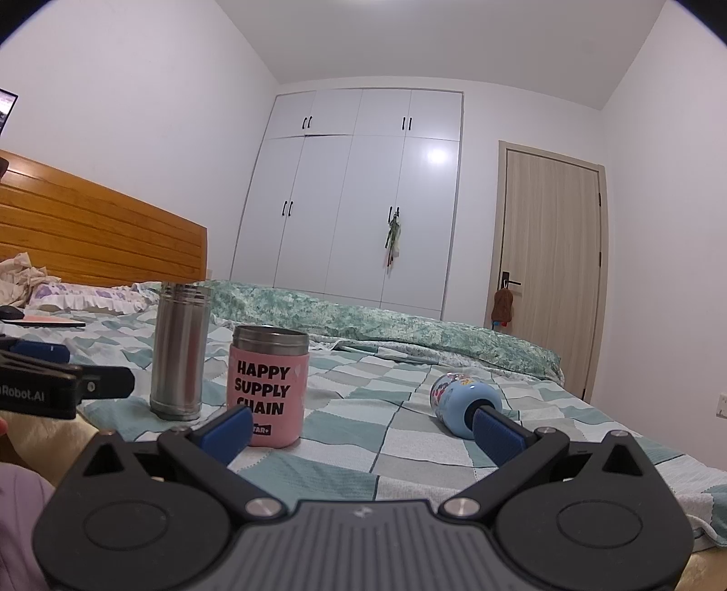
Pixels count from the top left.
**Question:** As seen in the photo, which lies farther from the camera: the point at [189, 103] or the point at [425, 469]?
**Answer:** The point at [189, 103]

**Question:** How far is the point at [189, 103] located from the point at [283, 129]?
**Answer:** 3.4 ft

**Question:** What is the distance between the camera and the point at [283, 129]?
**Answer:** 8.5 ft

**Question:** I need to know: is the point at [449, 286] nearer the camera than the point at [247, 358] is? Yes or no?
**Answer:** No

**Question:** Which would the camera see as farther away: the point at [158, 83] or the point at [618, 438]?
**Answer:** The point at [158, 83]

